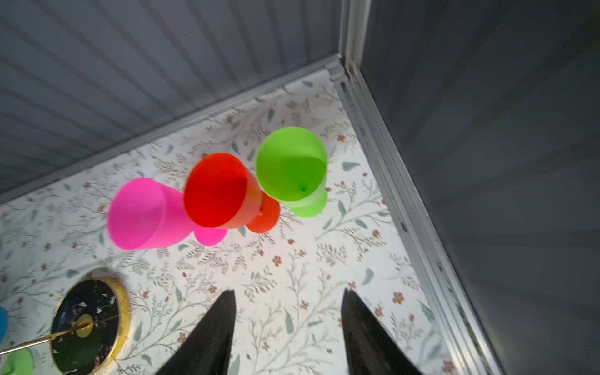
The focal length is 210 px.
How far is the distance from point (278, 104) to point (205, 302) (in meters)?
0.387

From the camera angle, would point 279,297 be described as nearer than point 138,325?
Yes

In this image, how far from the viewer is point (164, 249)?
417 mm

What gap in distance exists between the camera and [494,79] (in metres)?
0.187

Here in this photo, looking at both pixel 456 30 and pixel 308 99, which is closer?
pixel 456 30

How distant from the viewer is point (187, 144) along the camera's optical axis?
46.9 centimetres

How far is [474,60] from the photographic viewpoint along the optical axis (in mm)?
199

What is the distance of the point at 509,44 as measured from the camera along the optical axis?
0.166 m

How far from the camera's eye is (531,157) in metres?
0.177

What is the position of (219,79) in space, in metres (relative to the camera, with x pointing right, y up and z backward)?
(-0.148, 0.208, -0.450)

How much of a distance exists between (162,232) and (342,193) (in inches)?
11.04

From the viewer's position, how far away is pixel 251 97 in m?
0.470

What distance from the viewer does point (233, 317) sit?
3.30 inches

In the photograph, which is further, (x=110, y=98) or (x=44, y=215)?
(x=44, y=215)

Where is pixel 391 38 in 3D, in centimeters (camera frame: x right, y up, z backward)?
(15.8, 20.9, -32.4)

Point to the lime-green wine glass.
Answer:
(291, 164)

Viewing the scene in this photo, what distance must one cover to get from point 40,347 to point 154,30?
0.607 metres

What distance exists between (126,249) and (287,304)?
245mm
